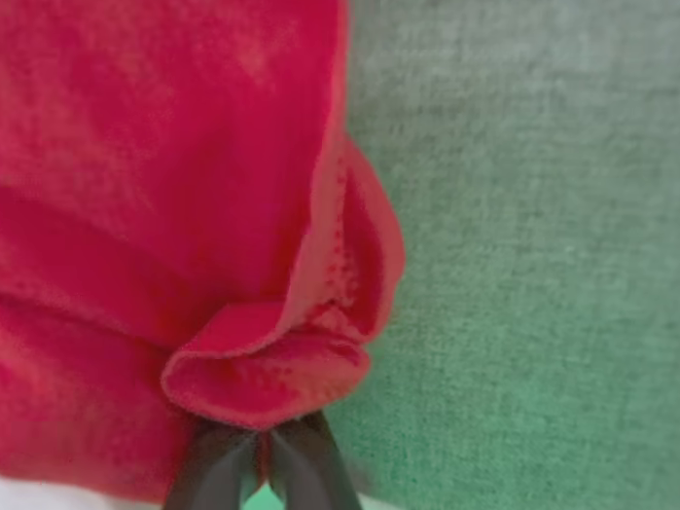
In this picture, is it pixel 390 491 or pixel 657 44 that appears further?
pixel 390 491

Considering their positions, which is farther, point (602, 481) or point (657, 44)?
point (602, 481)

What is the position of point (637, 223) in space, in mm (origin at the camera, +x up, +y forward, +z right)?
(4, 70, 39)

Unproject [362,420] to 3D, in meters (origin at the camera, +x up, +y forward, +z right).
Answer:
(-0.030, 0.086, 0.004)

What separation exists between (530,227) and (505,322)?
1.5cm

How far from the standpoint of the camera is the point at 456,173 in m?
0.071

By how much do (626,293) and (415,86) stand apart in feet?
0.137

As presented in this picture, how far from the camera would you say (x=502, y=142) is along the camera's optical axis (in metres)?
0.069

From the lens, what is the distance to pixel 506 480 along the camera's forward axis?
8.6cm

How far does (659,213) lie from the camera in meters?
0.070

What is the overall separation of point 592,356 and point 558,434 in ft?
0.049

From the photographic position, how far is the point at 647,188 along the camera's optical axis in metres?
0.069

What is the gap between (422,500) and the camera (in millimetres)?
90

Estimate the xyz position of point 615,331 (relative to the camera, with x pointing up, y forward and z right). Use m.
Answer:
(-0.011, 0.076, 0.039)

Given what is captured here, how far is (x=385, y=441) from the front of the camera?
87 mm

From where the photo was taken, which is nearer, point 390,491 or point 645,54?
point 645,54

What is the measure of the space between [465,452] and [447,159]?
0.163 ft

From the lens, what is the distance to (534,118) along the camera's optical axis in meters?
0.067

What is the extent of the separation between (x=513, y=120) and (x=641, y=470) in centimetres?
6.0

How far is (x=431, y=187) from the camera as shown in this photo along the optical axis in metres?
0.072

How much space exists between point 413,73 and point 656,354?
0.054 m
